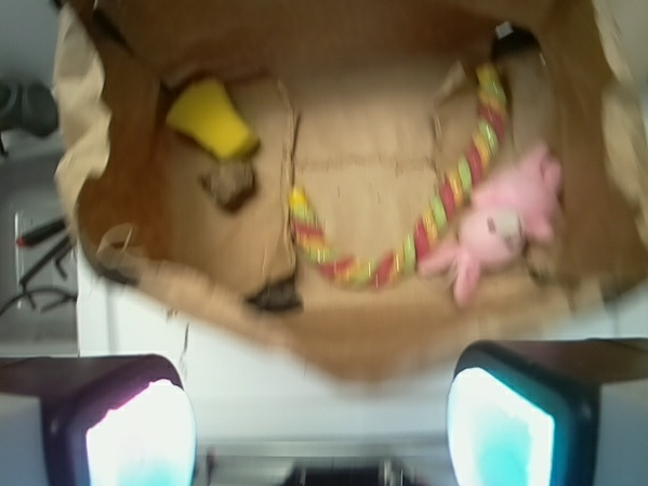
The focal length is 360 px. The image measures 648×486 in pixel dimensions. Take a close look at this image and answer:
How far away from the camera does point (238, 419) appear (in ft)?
0.763

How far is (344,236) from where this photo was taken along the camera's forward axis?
0.259 meters

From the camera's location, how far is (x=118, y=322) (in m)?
0.247

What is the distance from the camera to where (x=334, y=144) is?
0.270 meters

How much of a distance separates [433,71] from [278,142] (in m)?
0.129

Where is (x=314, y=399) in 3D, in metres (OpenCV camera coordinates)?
(-0.006, 0.105, 0.234)

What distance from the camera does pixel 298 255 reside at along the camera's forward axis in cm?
25.7

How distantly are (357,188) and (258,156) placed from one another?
7.9 cm

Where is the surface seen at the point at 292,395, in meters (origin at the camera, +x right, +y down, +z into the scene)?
(-0.021, 0.102, 0.235)

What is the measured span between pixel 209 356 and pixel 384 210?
0.529ft

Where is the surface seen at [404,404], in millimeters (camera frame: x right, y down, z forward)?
(53, 106, 233)

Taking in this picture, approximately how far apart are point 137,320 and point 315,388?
136 millimetres

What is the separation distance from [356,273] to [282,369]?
0.272ft

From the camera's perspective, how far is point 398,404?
0.765 ft

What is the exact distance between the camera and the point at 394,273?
0.819ft

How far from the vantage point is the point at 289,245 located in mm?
258

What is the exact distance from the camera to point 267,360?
239 mm

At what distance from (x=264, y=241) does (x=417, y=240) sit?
10.8 centimetres
